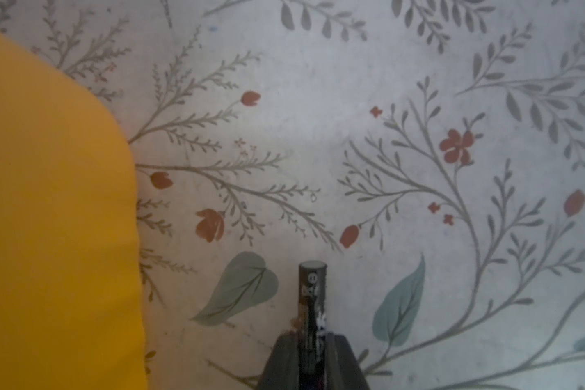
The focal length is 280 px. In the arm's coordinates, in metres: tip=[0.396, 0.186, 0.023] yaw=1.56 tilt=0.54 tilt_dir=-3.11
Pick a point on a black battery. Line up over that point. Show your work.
Black battery: at (313, 304)
Spot straight below the gripper: (312, 352)
Error right in the image: about 0.000 m
Error up in the image: about 0.017 m
Image right, in the arm's axes = (cos(yaw), sin(yaw)) = (cos(1.56), sin(1.56)) = (0.011, 1.000)
Image up, in the arm's axes = (-sin(yaw), cos(yaw)) = (-1.000, 0.011)
Move = error right * image right + error up * image up = 0.000 * (0.011, 1.000) + 0.017 * (-1.000, 0.011) = (-0.017, 0.000) m
New position = tip + move = (0.396, 0.186) + (-0.017, 0.000) = (0.379, 0.186) m
Length of the move = sqrt((-0.017)^2 + 0.000^2) = 0.017 m
Lined up before the move (within 0.02 m)? 0.017 < 0.02, so yes
